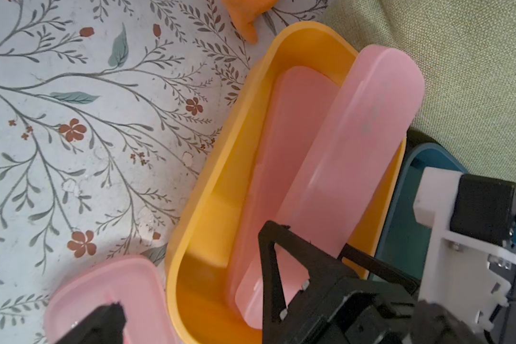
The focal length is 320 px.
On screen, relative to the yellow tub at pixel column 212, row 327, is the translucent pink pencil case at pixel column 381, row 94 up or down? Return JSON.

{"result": "up"}

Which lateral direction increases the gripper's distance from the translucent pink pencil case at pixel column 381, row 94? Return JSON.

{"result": "left"}

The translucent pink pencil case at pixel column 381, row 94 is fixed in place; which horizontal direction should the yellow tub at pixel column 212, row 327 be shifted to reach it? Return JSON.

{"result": "right"}

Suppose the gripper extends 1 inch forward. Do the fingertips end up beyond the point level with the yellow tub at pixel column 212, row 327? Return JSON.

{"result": false}

